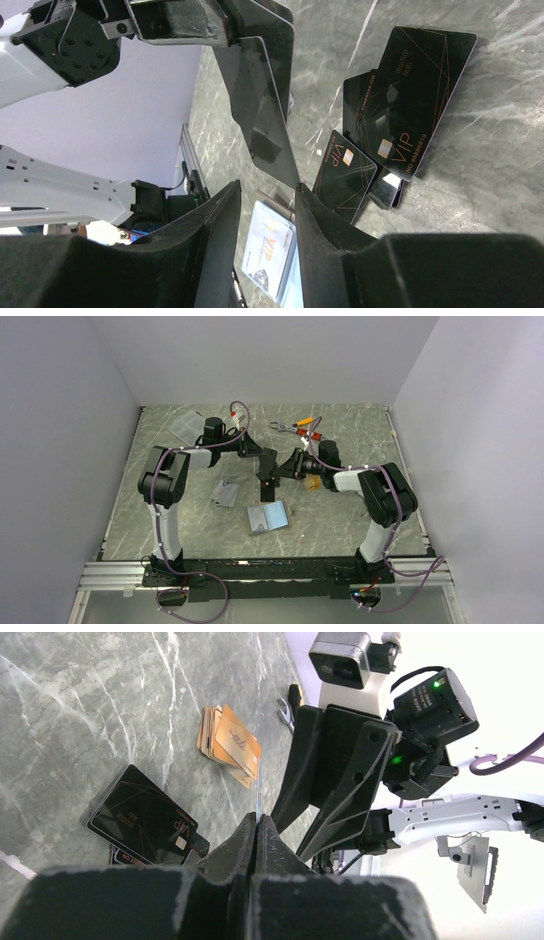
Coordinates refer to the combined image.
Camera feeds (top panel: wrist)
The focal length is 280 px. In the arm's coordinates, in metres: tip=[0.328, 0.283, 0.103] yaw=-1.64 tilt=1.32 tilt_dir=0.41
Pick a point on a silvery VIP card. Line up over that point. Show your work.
Silvery VIP card: pixel (272, 247)
Going straight down, the gripper lands at: (377, 189)
Offset right in the image ≈ -0.130 m
Offset up in the image ≈ -0.056 m
Image right, in the arm's axes = (cos(yaw), sin(yaw)) = (cos(-1.64), sin(-1.64)) = (-0.069, -0.998)
Image up, in the arm's axes = (-sin(yaw), cos(yaw)) = (0.998, -0.069)
Move = offset right × image right + offset up × image up = -0.130 × (-0.069, -0.998) + (-0.056) × (0.998, -0.069) = (-0.047, 0.134) m
Target = tip + move = (0.328, 0.283) + (-0.047, 0.134) = (0.281, 0.417) m
Distance to move = √((-0.047)² + 0.134²) = 0.142 m
Lined up before moving (within 0.02 m)? 0.142 ≥ 0.02, so no
